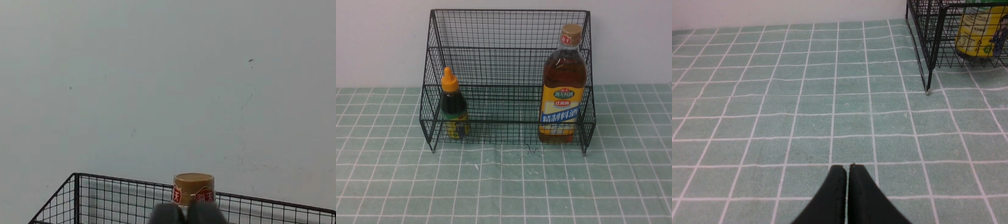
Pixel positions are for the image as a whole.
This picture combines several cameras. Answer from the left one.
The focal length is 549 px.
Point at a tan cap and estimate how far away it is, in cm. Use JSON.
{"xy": [193, 186], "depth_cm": 43.3}
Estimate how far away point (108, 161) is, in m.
0.738
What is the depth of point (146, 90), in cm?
69.6
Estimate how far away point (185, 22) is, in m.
0.659
